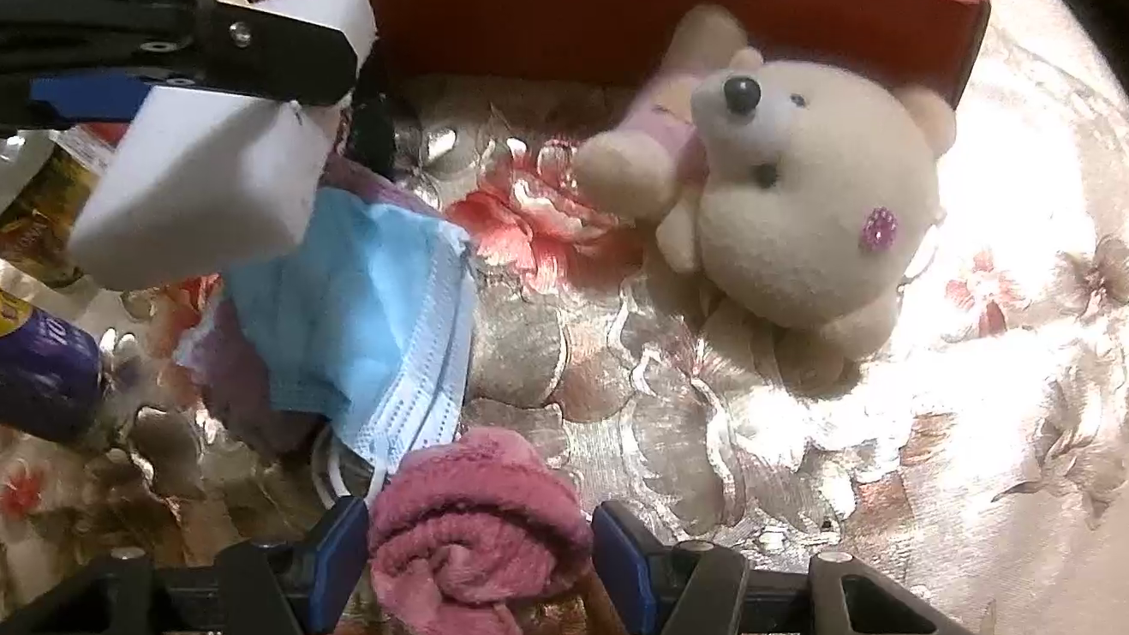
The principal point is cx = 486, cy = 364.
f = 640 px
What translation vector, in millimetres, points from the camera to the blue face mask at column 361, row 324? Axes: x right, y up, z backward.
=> -34, 12, -182
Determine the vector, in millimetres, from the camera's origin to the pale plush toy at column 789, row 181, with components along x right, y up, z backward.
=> 79, 47, -144
